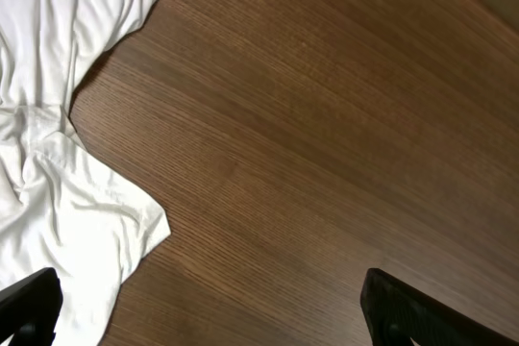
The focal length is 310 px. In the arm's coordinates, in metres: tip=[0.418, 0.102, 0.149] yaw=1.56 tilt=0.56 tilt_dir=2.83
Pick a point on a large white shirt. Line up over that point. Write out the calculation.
Large white shirt: at (19, 207)
Where the gripper would land: (175, 228)
Gap right in the picture ≈ -0.109 m
Gap up in the picture ≈ 0.017 m
Picture right, in the arm's axes = (cos(yaw), sin(yaw)) = (cos(1.56), sin(1.56)) = (0.011, 1.000)
Picture up, in the arm's axes = (-sin(yaw), cos(yaw)) = (-1.000, 0.011)
Move = gap right * picture right + gap up * picture up = -0.109 * (0.011, 1.000) + 0.017 * (-1.000, 0.011) = (-0.018, -0.109) m
New position = tip + move = (0.418, 0.102) + (-0.018, -0.109) = (0.400, -0.007) m
Length of the move = sqrt((-0.018)^2 + (-0.109)^2) = 0.110 m
Already lined up (within 0.02 m)? 0.110 >= 0.02, so no
